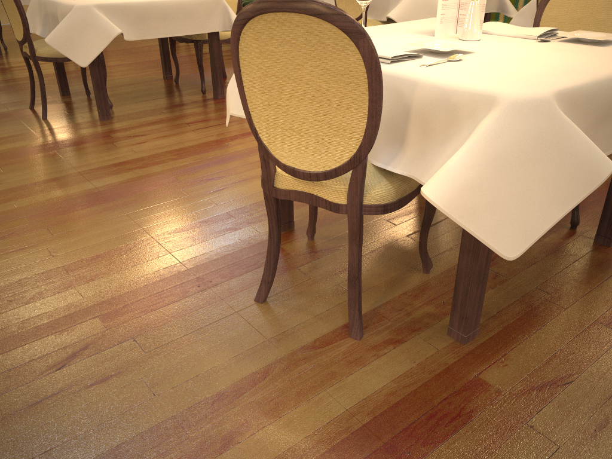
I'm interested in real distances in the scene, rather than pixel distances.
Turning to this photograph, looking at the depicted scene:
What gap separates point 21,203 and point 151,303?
1.16 meters

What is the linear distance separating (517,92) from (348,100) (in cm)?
39

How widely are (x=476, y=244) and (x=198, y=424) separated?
2.82 feet

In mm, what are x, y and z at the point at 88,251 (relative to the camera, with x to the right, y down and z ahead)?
(-862, 86, 2096)

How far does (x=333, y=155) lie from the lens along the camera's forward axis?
1402mm

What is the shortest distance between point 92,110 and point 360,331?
10.3ft

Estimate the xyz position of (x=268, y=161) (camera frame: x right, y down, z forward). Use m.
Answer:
(-0.11, -0.20, 1.55)

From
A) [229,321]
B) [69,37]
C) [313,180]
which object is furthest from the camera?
[69,37]

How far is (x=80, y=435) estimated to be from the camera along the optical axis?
4.27 feet

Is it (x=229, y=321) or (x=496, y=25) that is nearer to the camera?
(x=229, y=321)

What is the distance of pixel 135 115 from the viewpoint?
12.5 ft

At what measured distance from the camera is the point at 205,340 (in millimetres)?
1608

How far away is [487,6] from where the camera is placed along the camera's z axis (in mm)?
4743

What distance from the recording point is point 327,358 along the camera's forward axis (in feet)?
5.03

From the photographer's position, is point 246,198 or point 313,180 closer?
point 313,180

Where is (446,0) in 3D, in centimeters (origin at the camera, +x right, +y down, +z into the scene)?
(51, -82, 191)

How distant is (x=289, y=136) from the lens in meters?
1.45

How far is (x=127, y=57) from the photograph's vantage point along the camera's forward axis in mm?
5846

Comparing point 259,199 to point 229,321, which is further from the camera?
point 259,199

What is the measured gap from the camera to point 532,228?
48.6 inches

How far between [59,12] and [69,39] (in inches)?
16.4

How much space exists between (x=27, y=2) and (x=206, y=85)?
301 centimetres

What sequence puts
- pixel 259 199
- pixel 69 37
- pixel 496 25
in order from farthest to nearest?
pixel 69 37
pixel 259 199
pixel 496 25
